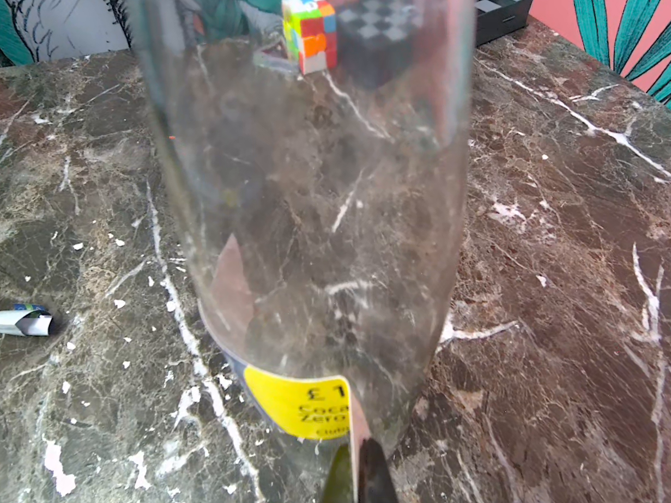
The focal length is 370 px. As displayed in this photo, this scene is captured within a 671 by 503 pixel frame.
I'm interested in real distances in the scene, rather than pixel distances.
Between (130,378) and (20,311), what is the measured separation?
0.083 meters

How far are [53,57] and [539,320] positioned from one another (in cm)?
65.4

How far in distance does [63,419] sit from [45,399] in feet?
0.060

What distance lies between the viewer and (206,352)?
0.769ft

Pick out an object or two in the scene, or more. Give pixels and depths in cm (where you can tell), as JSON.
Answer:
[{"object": "upright glass bottle", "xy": [306, 167]}, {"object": "table", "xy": [629, 309], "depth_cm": 23.6}]

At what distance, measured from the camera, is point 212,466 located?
0.197 m

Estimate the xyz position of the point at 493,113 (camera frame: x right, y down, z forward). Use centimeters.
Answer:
(16.3, -13.3, 36.9)

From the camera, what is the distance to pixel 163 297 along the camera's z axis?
261mm

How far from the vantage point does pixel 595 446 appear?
0.626 ft

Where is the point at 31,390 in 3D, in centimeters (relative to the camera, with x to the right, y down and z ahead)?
(-18.0, 7.7, 22.7)

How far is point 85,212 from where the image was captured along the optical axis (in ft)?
1.026

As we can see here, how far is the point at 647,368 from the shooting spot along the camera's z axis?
213mm

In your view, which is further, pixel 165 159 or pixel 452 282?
pixel 165 159

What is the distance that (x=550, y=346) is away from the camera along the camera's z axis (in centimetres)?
22.4

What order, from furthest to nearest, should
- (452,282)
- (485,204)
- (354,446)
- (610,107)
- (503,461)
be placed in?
(610,107) → (485,204) → (452,282) → (503,461) → (354,446)

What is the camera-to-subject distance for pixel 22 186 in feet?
1.095

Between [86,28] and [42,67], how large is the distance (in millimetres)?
84
